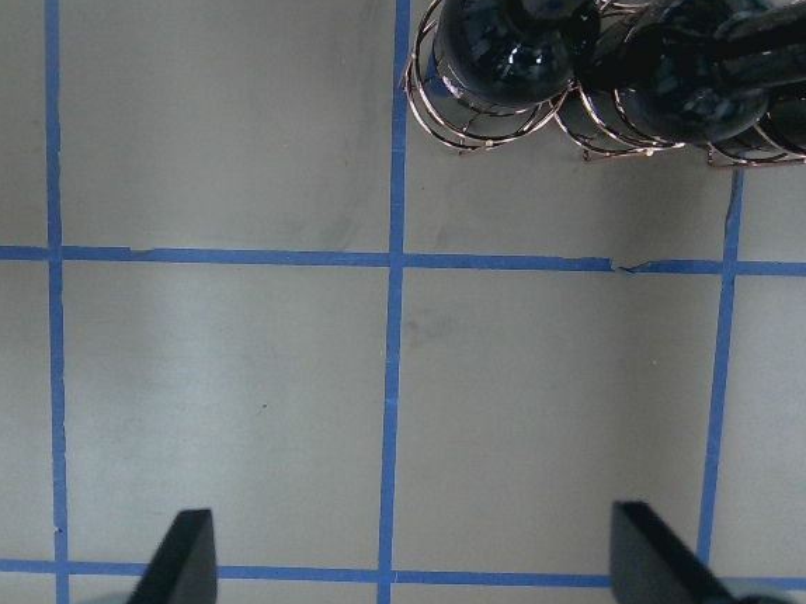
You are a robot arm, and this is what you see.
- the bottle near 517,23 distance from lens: 27.4 cm.
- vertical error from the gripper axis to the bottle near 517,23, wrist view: Up: 15.6 cm.
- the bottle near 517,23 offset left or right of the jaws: Right: 5.4 cm.
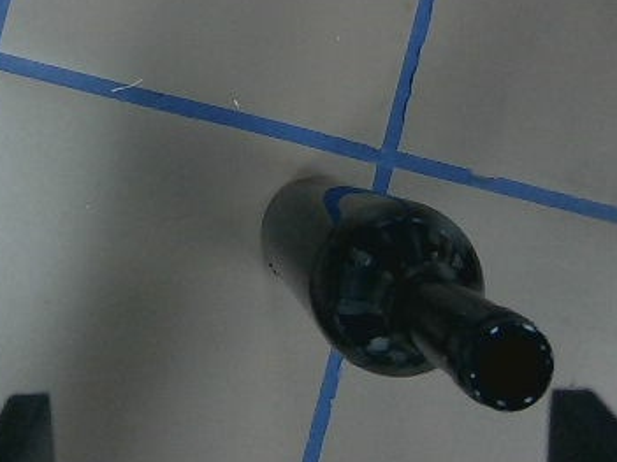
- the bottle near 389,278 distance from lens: 31.4 cm.
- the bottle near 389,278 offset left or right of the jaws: Right: 4.8 cm.
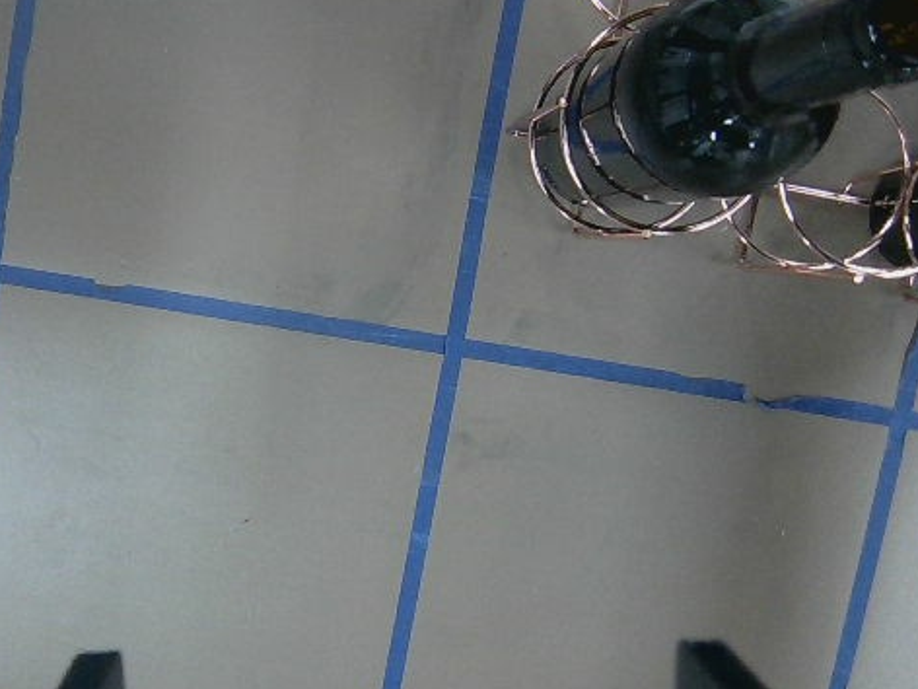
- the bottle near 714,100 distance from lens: 28.4 cm.
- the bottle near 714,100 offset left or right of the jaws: Right: 11.0 cm.
